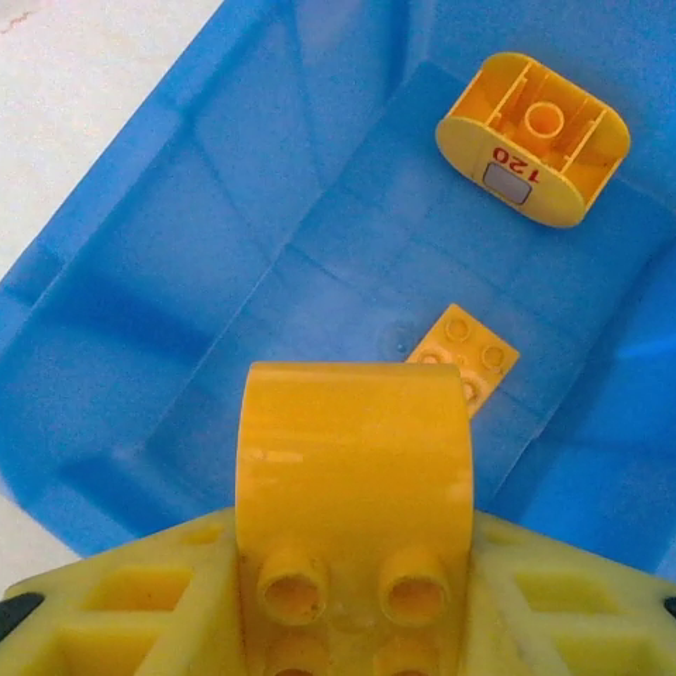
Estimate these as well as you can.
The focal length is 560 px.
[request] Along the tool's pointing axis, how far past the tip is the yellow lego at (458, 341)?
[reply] The forward distance from the fingertips along the gripper's axis to the yellow lego at (458, 341) is 10.9cm.
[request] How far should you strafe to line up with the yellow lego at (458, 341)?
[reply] To be in line with the yellow lego at (458, 341), the fingertips should slide 3.8cm right.
